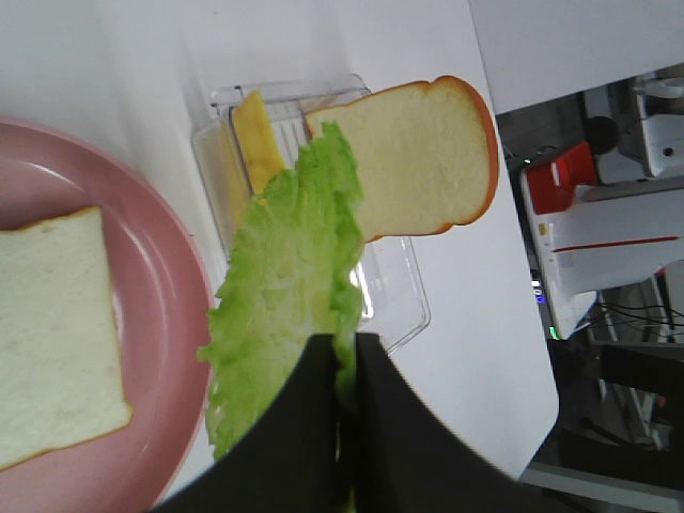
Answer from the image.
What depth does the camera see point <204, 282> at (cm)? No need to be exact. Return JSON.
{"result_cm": 29}
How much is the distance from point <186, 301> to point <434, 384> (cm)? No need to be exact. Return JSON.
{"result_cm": 27}
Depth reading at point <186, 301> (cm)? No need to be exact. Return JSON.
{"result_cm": 29}
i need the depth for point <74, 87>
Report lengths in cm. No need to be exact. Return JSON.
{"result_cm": 29}
